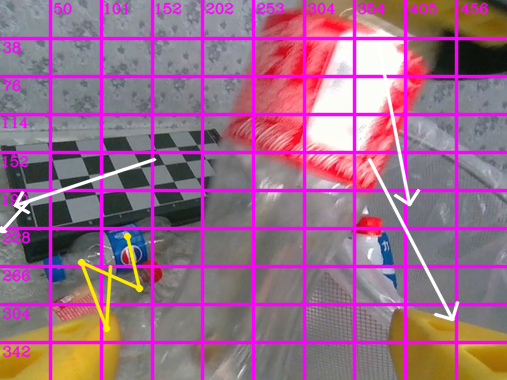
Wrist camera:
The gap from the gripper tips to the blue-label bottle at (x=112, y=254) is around 0.354 meters.
